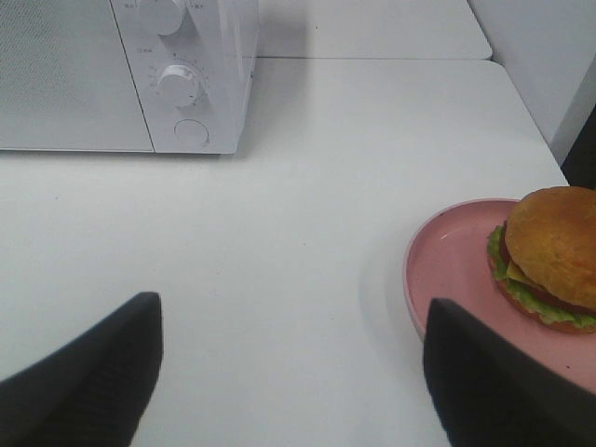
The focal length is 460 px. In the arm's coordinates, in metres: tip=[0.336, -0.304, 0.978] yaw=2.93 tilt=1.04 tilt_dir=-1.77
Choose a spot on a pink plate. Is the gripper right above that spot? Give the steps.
Pink plate: at (447, 270)
Spot straight below the gripper: below the image
Error right in the image ≈ 0.136 m
Error up in the image ≈ 0.160 m
Image right, in the arm's axes = (cos(yaw), sin(yaw)) = (cos(2.93), sin(2.93)) = (-0.978, 0.210)
Image up, in the arm's axes = (-sin(yaw), cos(yaw)) = (-0.210, -0.978)
Move = error right × image right + error up × image up = 0.136 × (-0.978, 0.210) + 0.160 × (-0.210, -0.978) = (-0.167, -0.128) m
Target = tip + move = (0.336, -0.304) + (-0.167, -0.128) = (0.169, -0.432) m
Distance to move = √((-0.167)² + (-0.128)²) = 0.210 m
Lined up (within 0.02 m)? 0.210 ≥ 0.02, so no
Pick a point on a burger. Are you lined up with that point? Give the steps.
Burger: at (555, 252)
Spot straight below the gripper: below the image
Error right in the image ≈ 0.179 m
Error up in the image ≈ 0.123 m
Image right, in the arm's axes = (cos(yaw), sin(yaw)) = (cos(2.93), sin(2.93)) = (-0.978, 0.210)
Image up, in the arm's axes = (-sin(yaw), cos(yaw)) = (-0.210, -0.978)
Move = error right × image right + error up × image up = 0.179 × (-0.978, 0.210) + 0.123 × (-0.210, -0.978) = (-0.201, -0.083) m
Target = tip + move = (0.336, -0.304) + (-0.201, -0.083) = (0.135, -0.387) m
Distance to move = √((-0.201)² + (-0.083)²) = 0.217 m
Lined up (within 0.02 m)? 0.217 ≥ 0.02, so no
